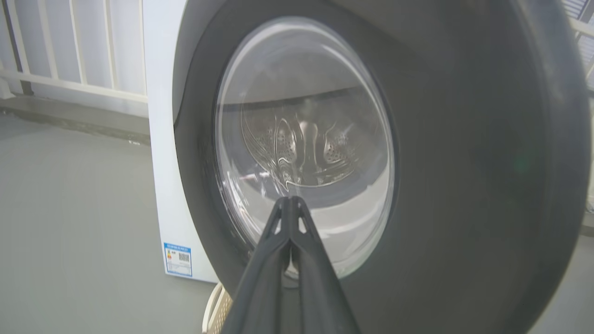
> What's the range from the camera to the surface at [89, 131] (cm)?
Its depth is about 116.9 centimeters.
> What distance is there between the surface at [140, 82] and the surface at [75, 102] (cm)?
Around 47.3 centimeters.
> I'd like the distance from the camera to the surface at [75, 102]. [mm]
It's roughly 1251 millimeters from the lens.
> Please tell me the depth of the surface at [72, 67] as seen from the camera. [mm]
Somewhere near 1094 millimeters.
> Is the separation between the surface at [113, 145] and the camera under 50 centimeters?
no
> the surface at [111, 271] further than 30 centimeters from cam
yes
